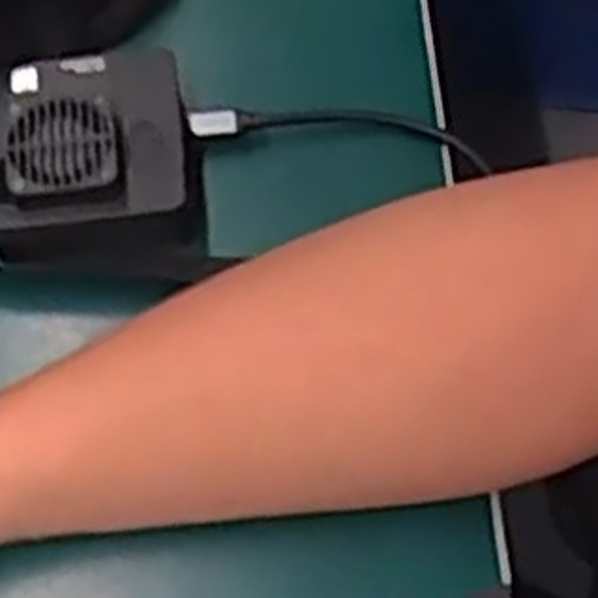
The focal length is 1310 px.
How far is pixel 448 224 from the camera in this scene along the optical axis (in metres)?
0.409

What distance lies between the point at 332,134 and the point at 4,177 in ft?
0.433

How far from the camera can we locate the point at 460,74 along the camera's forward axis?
3.982ft

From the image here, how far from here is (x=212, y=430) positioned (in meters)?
0.413

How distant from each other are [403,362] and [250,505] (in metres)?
0.072

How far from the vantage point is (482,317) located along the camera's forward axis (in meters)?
0.402

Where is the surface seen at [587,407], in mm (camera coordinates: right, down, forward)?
(88, 33, 416)

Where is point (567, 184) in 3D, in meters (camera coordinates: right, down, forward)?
(0.082, -0.035, 0.411)

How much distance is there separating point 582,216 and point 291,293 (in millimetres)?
89

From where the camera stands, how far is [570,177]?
1.354 ft

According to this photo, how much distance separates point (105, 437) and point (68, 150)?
0.114m

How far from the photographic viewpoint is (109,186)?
458 mm

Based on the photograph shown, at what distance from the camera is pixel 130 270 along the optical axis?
0.488 metres

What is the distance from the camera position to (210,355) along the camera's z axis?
405 millimetres

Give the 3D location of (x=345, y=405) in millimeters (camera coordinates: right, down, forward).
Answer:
(14, 33, 415)

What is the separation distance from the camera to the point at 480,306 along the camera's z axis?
40.1cm

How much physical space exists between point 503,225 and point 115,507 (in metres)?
0.151
